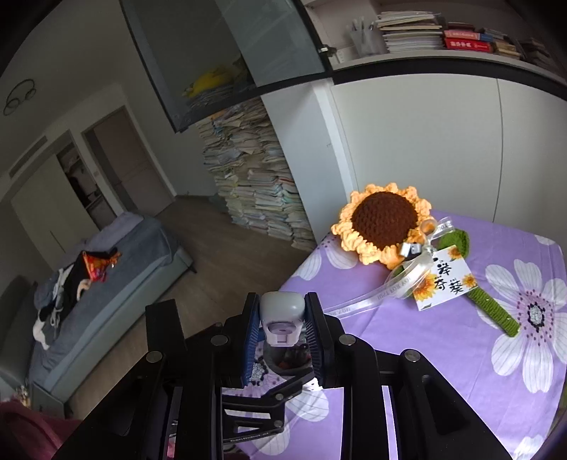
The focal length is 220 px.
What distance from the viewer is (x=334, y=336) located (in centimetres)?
8.5

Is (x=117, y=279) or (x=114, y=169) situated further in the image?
(x=114, y=169)

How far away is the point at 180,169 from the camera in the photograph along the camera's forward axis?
2710mm

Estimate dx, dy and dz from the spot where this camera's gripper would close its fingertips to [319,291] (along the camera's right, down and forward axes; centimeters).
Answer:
(6.7, 5.1, 25.4)

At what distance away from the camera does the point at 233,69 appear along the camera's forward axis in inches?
14.00

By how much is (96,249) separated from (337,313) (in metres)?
1.997

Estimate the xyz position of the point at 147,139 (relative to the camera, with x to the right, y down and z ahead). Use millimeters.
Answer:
(-2214, -1699, 2834)

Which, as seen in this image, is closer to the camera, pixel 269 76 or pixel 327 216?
pixel 269 76

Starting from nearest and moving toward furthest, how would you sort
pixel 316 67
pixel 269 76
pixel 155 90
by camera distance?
pixel 155 90, pixel 269 76, pixel 316 67

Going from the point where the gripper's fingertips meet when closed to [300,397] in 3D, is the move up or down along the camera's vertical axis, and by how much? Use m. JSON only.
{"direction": "down", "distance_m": 0.176}

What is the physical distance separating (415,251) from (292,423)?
0.317 metres

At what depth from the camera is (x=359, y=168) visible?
71.1 cm

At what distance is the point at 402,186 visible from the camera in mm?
637

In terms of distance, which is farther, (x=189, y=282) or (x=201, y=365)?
(x=189, y=282)

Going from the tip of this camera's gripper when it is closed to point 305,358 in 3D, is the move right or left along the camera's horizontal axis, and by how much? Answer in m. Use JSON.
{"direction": "right", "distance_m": 0.023}

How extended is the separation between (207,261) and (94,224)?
10.569 ft

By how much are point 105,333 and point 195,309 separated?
728 millimetres

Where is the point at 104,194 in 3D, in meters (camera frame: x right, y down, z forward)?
(-2.914, -0.781, 2.666)

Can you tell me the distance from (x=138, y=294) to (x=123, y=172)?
2.766 meters

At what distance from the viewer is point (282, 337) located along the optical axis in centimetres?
11.8

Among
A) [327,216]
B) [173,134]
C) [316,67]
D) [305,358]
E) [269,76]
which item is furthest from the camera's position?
[173,134]

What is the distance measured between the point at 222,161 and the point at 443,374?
1.442m

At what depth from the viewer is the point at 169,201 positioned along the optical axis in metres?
3.471

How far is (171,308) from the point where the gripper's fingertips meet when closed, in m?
0.093

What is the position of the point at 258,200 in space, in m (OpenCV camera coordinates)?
(-0.144, -0.261, 1.337)

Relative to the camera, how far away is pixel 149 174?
311.9 cm

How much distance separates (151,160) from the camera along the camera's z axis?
3.071 metres
